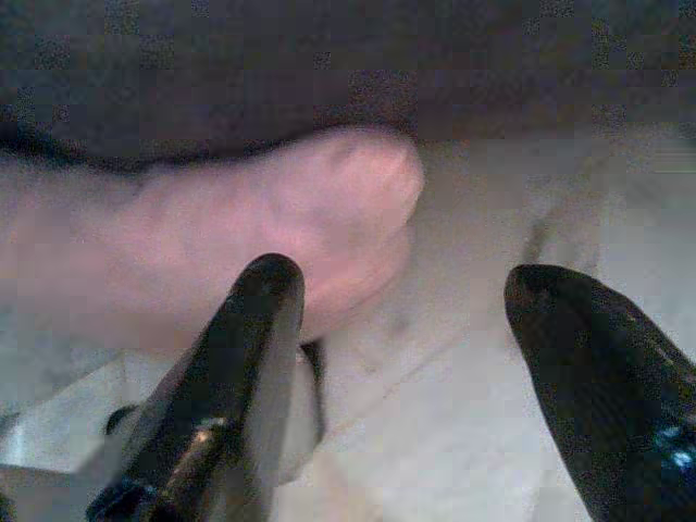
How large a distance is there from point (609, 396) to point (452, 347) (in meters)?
0.547

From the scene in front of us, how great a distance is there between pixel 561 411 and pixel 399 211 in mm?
255

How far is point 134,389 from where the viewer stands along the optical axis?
1.998ft

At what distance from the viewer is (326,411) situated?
1.949 feet

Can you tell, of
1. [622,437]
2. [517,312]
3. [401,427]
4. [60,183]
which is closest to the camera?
[622,437]

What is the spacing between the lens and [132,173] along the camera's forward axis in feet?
1.025

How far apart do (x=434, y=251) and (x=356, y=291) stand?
0.780ft

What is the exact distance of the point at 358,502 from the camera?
589 mm

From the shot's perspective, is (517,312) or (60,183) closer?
(517,312)

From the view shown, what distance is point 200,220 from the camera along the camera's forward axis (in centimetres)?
30.7

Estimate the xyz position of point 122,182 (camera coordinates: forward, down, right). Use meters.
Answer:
(0.304, -0.051, -0.155)

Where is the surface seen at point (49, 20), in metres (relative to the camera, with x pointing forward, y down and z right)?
(0.206, -0.110, -0.139)

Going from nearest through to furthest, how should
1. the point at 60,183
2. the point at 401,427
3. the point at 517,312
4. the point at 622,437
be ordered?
the point at 622,437 → the point at 517,312 → the point at 60,183 → the point at 401,427

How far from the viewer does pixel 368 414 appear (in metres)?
0.592

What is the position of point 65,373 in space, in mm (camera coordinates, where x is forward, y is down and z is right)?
(612, 165, -391)

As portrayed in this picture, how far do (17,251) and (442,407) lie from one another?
19.69 inches

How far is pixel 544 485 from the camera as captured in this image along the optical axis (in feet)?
1.888

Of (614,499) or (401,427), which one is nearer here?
(614,499)

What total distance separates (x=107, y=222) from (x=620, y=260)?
24.52 inches

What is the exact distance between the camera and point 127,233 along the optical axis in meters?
0.311

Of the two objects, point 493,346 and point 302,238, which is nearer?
point 302,238

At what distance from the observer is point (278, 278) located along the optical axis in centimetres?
8.6

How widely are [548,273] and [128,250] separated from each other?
0.304m
